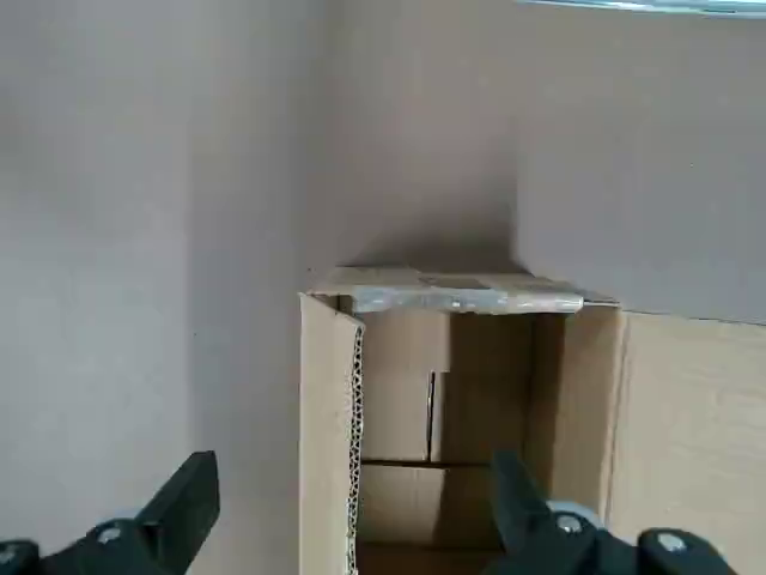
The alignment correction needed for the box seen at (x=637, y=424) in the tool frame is 19.1 cm right and 6.4 cm down.
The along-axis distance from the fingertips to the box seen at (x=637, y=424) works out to 17.2 cm.
